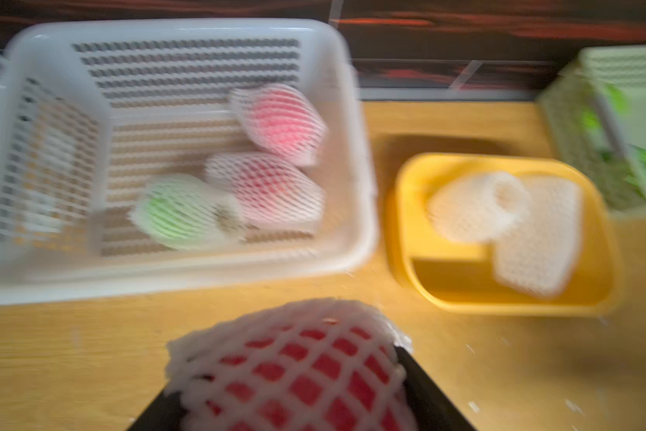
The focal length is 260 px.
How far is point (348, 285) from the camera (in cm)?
32.5
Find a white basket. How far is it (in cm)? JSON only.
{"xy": [108, 111], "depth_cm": 34.2}
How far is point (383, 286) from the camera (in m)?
0.328
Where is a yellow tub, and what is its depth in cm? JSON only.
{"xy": [438, 266], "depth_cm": 33.6}
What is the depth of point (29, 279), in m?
0.228
